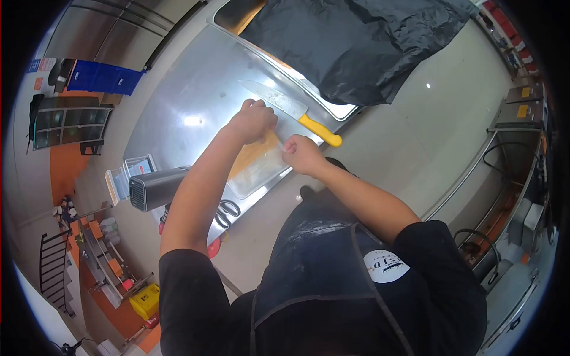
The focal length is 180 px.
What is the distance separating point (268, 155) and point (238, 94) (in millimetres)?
246

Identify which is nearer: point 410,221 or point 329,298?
point 329,298

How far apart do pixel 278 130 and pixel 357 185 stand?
31.6 centimetres

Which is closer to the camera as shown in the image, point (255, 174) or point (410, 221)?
point (410, 221)

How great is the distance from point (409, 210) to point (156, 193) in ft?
2.40

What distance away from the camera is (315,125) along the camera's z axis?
1.592 feet

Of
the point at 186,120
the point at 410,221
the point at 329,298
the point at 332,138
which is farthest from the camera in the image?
the point at 186,120

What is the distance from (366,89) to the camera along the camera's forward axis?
1.005 ft

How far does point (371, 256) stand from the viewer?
238 millimetres

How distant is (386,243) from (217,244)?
1157 millimetres

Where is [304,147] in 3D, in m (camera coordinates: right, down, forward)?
(0.044, -0.081, 0.399)

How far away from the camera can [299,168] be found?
39.6 centimetres

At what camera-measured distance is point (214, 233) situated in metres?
0.63

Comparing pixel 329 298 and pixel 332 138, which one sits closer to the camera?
pixel 329 298

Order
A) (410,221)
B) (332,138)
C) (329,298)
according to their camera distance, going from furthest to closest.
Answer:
(332,138)
(410,221)
(329,298)

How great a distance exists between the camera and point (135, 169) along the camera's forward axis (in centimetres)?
61.0

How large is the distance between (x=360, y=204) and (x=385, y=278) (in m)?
0.18

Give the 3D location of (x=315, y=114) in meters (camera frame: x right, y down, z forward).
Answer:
(0.087, -0.200, 0.491)

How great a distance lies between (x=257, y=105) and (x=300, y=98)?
0.529ft

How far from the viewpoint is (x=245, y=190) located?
1.695ft

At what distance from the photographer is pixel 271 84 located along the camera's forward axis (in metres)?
0.50

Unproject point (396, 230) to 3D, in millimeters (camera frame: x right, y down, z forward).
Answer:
(222, 91, 308)

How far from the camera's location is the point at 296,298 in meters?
0.18
